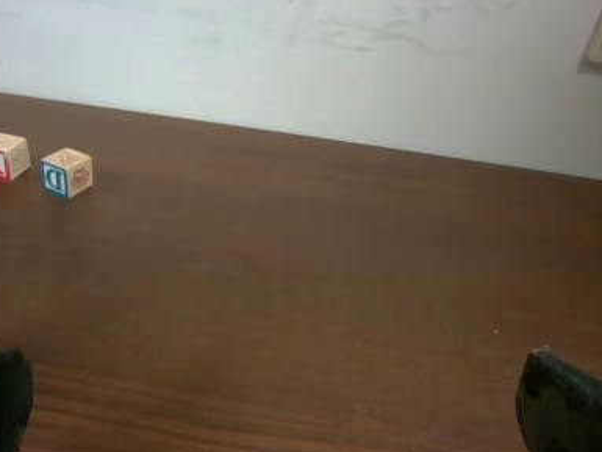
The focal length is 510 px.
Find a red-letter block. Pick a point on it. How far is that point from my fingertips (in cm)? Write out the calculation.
Where the fingertips would meet: pixel (271, 375), depth: about 9.5 cm
Red-letter block: pixel (3, 154), depth: about 43.9 cm
Forward = object depth - fingertip depth = 43.9 - 9.5 = 34.4 cm
Right of the fingertips: about -23.3 cm
Down from the fingertips: about -6.5 cm
Total distance = sqrt(forward^2 + right^2 + down^2) = sqrt(34.4^2 + (-23.3)^2 + (-6.5)^2) = 42.1 cm
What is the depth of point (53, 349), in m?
0.30
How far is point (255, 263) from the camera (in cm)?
39.8
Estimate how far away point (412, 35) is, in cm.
56.6
